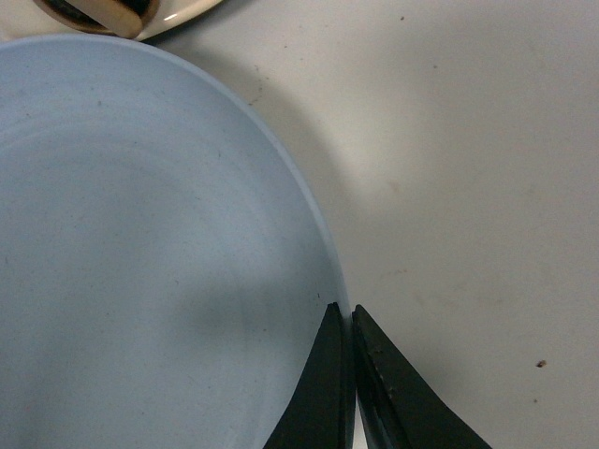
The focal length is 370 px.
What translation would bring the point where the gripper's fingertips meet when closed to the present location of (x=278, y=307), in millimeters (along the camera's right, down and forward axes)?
(-15, 3, 19)

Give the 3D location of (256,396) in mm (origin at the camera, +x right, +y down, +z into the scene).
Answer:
(-14, 54, 119)

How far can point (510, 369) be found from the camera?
116mm

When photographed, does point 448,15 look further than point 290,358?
Yes

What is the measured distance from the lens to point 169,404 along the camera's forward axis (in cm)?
12.4

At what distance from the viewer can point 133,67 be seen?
0.129 m

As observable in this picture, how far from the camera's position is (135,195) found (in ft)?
0.459

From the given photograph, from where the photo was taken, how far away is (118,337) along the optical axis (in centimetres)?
13.2

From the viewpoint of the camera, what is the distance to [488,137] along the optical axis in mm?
128

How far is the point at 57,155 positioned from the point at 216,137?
0.071 metres

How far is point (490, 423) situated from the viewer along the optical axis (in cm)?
11.5

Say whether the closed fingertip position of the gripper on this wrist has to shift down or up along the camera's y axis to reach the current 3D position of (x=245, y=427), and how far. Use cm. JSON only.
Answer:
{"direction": "down", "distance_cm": 4.1}

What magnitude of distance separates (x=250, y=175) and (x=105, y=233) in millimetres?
62

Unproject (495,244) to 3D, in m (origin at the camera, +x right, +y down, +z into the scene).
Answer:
(0.064, 0.005, 0.122)

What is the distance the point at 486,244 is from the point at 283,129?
8.2cm

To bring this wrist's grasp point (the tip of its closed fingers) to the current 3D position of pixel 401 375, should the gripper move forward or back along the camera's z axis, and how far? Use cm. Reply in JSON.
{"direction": "back", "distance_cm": 2.8}

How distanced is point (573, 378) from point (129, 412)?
14.4 cm

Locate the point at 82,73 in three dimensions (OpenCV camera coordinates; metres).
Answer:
(-0.079, -0.057, 0.135)

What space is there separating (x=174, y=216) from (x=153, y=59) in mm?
54

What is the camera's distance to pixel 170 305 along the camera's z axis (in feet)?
0.426

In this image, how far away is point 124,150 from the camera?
142mm

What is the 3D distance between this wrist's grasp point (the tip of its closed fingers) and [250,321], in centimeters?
3.4

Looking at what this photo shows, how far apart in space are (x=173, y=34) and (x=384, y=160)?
104 mm

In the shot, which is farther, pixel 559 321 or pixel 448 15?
pixel 448 15
